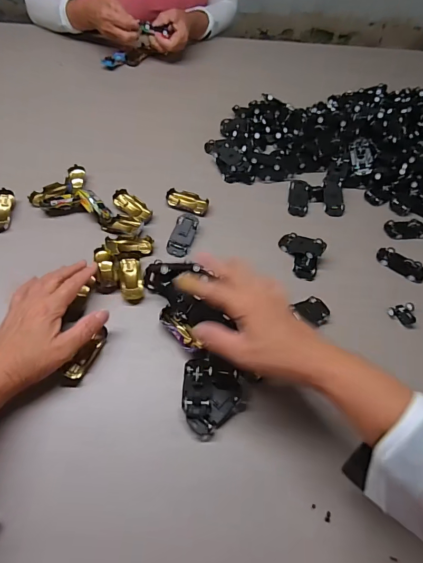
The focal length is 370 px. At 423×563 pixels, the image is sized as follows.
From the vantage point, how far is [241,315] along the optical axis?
0.345 meters

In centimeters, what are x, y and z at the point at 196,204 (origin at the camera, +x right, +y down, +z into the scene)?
(-2.2, -11.7, 54.1)

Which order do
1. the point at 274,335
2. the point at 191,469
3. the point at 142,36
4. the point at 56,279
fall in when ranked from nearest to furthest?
1. the point at 274,335
2. the point at 191,469
3. the point at 56,279
4. the point at 142,36

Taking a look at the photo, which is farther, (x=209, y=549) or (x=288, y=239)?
(x=288, y=239)

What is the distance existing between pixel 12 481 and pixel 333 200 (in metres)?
0.533

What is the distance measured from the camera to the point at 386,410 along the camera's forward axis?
28.4cm

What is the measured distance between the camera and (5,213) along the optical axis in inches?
19.68

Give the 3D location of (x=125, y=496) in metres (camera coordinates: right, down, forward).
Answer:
(-0.081, 0.198, 0.354)

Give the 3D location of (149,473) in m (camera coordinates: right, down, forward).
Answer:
(-0.060, 0.182, 0.365)

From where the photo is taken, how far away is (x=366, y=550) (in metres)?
0.338

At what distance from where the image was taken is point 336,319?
0.521m

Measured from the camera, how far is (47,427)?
0.358 metres

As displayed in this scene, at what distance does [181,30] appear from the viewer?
73.1 cm

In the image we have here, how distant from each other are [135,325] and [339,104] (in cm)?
60.9

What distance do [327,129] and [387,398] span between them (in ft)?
1.542

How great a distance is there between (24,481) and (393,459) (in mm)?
303

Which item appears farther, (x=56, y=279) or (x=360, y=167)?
(x=360, y=167)

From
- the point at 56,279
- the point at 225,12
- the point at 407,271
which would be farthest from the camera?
the point at 225,12

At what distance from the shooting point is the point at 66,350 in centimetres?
36.7

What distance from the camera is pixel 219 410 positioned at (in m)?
0.380

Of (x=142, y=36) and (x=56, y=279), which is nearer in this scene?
(x=56, y=279)

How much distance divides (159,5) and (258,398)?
0.920m

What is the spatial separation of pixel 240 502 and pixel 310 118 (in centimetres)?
56.1
